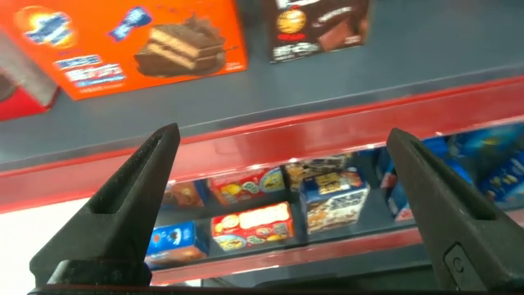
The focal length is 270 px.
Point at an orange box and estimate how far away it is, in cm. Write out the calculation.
Pixel: (131, 41)
Edges: (22, 49), (245, 49)
Size in pixels = 245 - 22 = 223 px
Real size ≈ 18.3 cm
Distance = focal length * real size / size in pixels = 270 * 18.3 / 223 = 22.2 cm
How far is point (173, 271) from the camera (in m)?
0.54
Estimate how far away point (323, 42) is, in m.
0.24
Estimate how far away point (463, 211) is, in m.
0.08
